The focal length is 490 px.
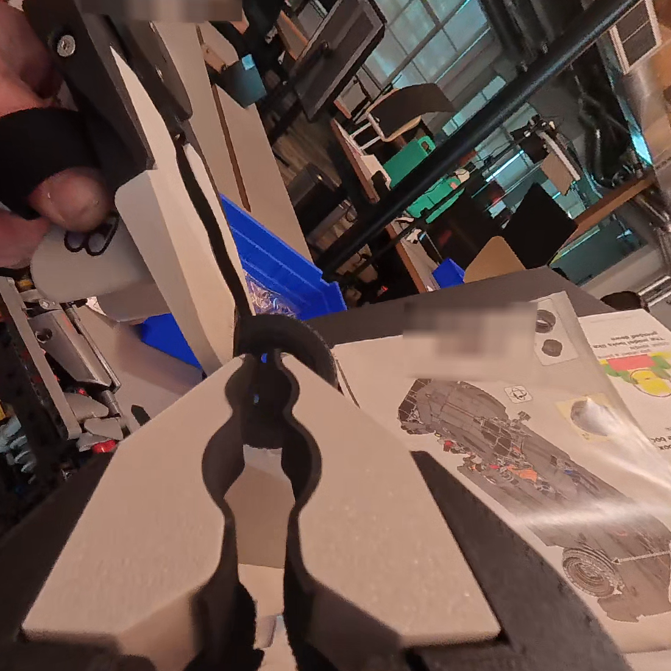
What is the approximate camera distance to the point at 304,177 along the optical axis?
348.0 cm

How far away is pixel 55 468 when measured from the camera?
0.24m

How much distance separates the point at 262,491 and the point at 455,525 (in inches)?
17.72

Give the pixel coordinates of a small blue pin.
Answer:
(264, 358)

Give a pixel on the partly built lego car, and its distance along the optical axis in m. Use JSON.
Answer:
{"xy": [14, 390], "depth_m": 0.251}

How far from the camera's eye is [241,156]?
1041mm

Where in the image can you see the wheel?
(306, 345)

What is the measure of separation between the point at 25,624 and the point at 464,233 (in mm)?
3207

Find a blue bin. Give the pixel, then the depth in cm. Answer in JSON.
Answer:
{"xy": [274, 263], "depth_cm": 70.5}

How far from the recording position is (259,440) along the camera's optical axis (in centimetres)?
14.6

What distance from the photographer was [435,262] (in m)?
2.91

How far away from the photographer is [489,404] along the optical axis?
0.38 metres

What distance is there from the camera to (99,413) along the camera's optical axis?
0.25 metres

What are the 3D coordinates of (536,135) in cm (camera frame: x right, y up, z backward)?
(74.4, 75.0, -220.3)

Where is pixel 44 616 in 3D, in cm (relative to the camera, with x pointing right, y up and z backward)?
(-3.9, -3.7, -5.5)

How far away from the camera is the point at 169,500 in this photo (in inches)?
3.01
